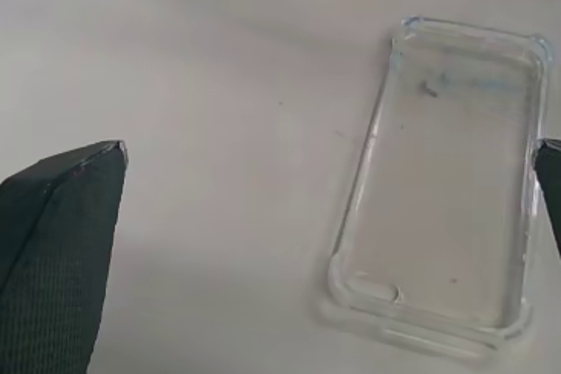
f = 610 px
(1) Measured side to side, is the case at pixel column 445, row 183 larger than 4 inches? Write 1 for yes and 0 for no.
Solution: 0
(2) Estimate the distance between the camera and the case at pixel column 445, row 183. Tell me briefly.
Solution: Around 8.2 inches.
